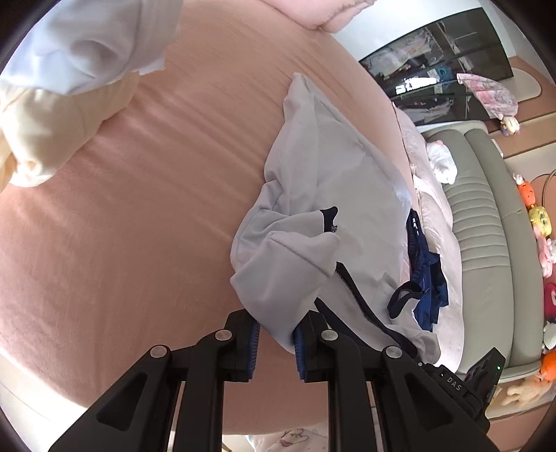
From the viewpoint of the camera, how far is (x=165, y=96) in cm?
15.3

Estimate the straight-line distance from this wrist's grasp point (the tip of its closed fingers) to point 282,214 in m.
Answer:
0.069

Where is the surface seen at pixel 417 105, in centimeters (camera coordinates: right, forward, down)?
(145.6, 152.2, -134.9)

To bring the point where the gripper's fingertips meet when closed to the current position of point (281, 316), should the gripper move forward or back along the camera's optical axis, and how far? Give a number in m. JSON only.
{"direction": "back", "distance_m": 0.045}

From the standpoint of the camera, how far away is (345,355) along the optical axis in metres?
0.062

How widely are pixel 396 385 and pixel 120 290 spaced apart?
153mm

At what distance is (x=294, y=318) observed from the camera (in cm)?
8.6

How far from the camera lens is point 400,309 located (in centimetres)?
24.7

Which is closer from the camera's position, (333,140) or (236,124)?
(236,124)

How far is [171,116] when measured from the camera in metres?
0.155

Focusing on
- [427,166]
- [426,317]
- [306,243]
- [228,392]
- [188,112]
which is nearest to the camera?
[306,243]

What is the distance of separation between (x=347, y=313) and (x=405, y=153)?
0.819 meters

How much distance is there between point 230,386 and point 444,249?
827mm

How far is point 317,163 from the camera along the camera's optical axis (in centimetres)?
23.8

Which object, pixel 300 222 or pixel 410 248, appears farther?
pixel 410 248

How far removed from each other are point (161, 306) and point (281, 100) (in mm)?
292

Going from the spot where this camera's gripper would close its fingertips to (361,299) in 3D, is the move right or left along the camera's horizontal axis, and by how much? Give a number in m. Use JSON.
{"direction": "right", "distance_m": 0.098}

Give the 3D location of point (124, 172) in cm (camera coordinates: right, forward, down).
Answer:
(-11.3, 12.4, -4.8)

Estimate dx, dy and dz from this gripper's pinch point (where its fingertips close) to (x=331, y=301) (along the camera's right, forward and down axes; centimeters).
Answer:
(5.5, 7.0, 2.9)

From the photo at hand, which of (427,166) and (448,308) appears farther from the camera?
(427,166)

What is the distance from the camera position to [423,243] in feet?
1.676

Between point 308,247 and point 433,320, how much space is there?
54.3 centimetres

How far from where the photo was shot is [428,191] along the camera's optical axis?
67.3 cm

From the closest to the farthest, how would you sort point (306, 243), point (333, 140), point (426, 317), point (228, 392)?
1. point (306, 243)
2. point (228, 392)
3. point (333, 140)
4. point (426, 317)

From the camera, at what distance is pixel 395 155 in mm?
600

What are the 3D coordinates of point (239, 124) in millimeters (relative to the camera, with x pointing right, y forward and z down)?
(-39, 201, -118)

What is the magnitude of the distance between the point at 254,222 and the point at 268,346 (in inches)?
4.11
